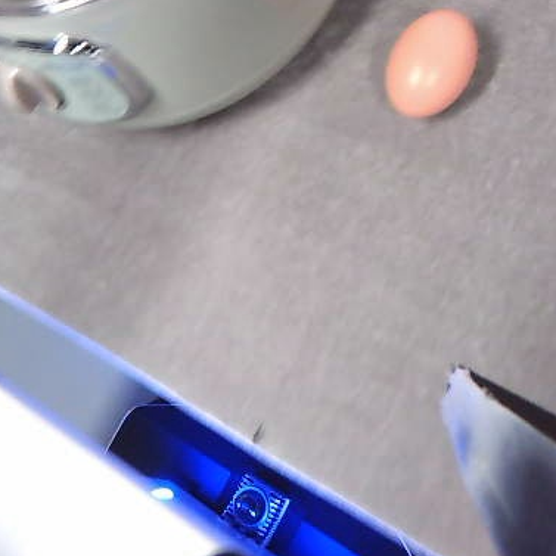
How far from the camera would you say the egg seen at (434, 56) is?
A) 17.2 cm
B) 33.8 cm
B)
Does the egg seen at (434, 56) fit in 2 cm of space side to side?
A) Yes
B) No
B)
